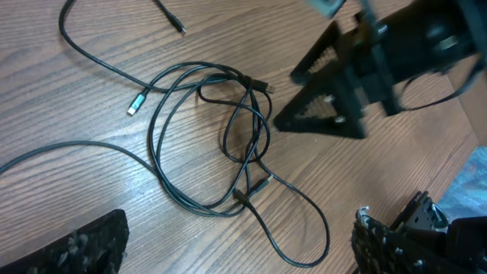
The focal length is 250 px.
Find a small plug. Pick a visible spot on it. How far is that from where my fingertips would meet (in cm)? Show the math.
Where the fingertips would meet: pixel (241, 224), depth ~ 9.5 cm
Small plug: pixel (139, 100), depth ~ 31.0 cm
Forward = object depth - fingertip depth = 31.0 - 9.5 = 21.5 cm
Right of the fingertips ~ -13.1 cm
Down from the fingertips ~ -8.1 cm
Distance = sqrt(forward**2 + right**2 + down**2) = sqrt(21.5**2 + (-13.1)**2 + (-8.1)**2) = 26.4 cm
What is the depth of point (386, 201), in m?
0.501
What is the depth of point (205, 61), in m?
0.372
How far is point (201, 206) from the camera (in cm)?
31.8
